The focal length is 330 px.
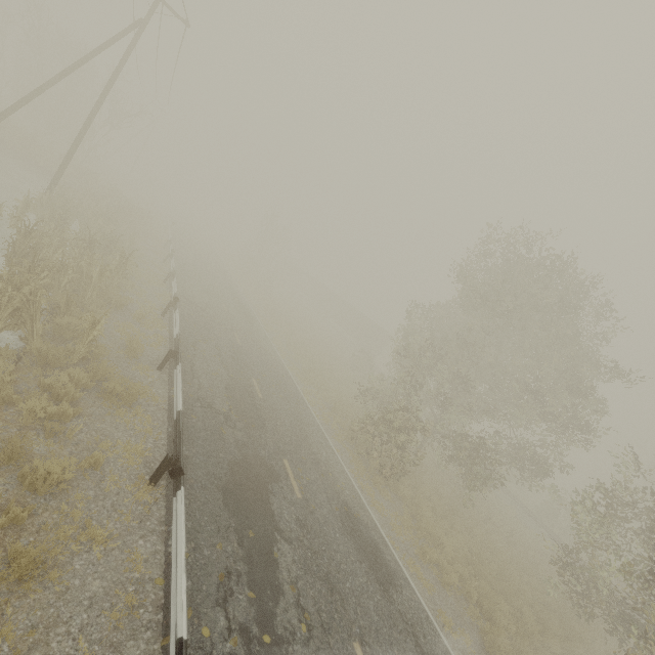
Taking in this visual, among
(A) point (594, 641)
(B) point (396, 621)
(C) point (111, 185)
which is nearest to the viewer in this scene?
(B) point (396, 621)

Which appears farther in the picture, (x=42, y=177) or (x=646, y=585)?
(x=42, y=177)

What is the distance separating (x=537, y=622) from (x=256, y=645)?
1408 cm

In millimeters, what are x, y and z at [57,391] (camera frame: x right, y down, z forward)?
(-6079, 1442, 7383)

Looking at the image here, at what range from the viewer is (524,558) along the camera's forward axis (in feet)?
59.7

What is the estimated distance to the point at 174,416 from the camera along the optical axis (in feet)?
28.1

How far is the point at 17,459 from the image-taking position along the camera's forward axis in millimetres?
5633

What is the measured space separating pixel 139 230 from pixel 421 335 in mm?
22726

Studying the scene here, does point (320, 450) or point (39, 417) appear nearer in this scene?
point (39, 417)

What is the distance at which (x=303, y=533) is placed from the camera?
27.6 feet

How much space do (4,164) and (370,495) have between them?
2898 centimetres

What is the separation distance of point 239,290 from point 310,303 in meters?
31.0

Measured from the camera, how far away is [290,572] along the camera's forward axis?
23.4 ft

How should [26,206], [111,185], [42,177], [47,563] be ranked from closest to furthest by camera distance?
[47,563]
[26,206]
[42,177]
[111,185]

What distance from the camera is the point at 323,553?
8.27 m

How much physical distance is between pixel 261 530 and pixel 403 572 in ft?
17.2

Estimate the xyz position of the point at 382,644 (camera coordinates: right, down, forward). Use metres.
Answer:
(1.18, 6.82, 7.05)

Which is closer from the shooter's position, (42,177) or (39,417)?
(39,417)

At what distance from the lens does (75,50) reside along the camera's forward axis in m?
29.4

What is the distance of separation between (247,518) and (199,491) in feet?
4.23

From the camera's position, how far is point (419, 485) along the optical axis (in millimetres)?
16766

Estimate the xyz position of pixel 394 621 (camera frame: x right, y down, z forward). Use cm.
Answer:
(161, 706, 786)
